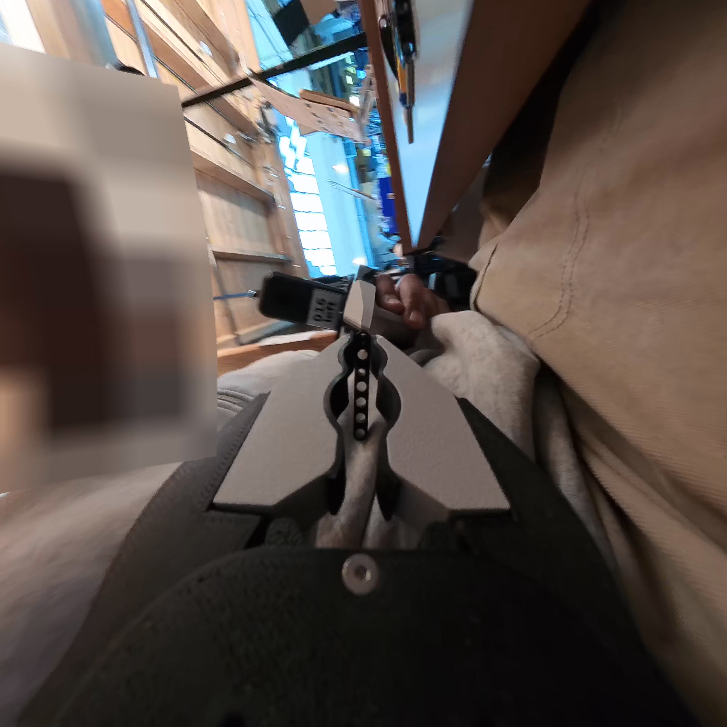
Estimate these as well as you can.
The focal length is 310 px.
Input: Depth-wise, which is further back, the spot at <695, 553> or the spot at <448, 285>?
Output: the spot at <448, 285>
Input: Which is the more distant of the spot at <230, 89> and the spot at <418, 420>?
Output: the spot at <230, 89>
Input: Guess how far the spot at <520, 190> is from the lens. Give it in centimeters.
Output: about 21.6cm
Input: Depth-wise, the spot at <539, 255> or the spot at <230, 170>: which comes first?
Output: the spot at <539, 255>
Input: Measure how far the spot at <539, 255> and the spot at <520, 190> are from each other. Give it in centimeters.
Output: about 10.6cm
